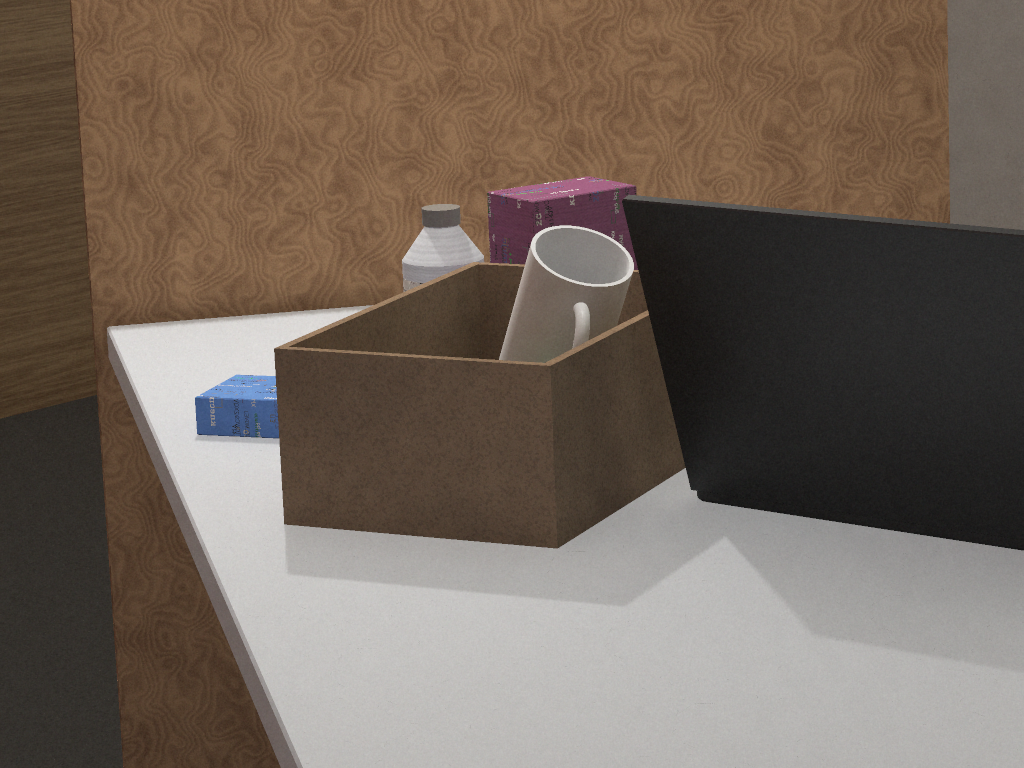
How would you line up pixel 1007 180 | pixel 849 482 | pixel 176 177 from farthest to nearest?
1. pixel 1007 180
2. pixel 176 177
3. pixel 849 482

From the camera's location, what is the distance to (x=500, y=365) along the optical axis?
2189 millimetres

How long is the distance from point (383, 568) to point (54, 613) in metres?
3.194

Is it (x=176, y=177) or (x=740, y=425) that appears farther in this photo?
(x=176, y=177)

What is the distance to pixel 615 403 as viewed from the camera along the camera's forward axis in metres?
2.271

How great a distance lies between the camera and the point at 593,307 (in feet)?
7.689

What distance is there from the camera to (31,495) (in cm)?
600.8

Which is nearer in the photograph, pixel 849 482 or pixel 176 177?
pixel 849 482

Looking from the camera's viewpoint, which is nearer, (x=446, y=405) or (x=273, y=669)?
(x=273, y=669)

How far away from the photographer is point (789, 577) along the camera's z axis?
6.940 feet

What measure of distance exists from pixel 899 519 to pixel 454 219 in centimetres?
59.2

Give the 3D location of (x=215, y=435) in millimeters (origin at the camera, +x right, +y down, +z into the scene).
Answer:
(-219, 38, 2537)

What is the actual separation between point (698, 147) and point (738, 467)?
803 millimetres

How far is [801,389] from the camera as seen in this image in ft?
7.197

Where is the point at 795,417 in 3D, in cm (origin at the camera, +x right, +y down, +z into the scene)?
(18.2, 2.2, 220.9)

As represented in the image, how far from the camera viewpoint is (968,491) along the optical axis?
2.154 metres

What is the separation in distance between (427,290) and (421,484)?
9.67 inches

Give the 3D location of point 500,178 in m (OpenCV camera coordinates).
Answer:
(-0.010, -0.179, 2.992)

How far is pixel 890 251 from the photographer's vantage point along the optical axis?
2.091 m

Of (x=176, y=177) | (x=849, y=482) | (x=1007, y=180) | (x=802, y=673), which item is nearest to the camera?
(x=802, y=673)

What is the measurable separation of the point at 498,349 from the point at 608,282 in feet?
0.499

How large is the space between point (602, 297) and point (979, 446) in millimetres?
326

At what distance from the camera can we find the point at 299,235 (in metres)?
2.967
